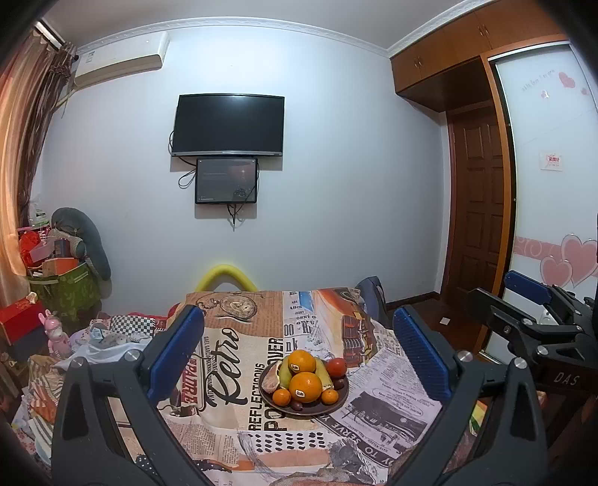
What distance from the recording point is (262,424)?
0.320 m

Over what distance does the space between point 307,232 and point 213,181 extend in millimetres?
727

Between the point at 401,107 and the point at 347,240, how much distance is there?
4.443 ft

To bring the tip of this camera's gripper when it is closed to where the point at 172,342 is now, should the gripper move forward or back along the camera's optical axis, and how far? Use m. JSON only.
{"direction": "back", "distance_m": 0.051}

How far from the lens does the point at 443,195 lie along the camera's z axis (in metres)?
2.010

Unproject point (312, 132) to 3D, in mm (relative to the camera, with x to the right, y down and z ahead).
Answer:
(92, -777, 1524)

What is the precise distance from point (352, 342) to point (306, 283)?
1.083 m

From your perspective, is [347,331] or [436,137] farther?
[436,137]

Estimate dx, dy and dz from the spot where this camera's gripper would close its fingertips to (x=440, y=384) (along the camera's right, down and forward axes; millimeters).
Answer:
(53, 19, -69)

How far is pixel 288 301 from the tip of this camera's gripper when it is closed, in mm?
729

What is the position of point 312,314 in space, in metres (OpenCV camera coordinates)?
(0.043, 0.248, 0.751)

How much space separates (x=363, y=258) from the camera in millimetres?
1808

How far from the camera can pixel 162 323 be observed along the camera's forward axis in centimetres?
79.8

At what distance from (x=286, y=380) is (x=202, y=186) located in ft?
3.995

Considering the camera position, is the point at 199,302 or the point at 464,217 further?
the point at 464,217

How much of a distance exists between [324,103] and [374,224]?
3.374ft

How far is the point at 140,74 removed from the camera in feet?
3.439

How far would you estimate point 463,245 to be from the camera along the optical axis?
1.815m

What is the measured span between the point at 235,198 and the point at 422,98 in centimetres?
190.9

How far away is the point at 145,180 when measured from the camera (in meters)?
1.236

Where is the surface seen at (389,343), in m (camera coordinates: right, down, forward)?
(0.263, 0.299, 0.590)

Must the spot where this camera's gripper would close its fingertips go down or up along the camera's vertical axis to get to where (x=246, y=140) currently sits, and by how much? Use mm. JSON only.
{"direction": "up", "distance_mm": 669}

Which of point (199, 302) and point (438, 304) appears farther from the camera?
point (438, 304)

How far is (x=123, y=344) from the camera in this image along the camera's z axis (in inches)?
21.50

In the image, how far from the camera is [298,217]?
159.2 centimetres

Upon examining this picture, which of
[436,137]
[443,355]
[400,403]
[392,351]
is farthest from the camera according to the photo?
[436,137]

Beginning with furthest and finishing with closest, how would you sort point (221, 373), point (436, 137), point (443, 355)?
1. point (436, 137)
2. point (221, 373)
3. point (443, 355)
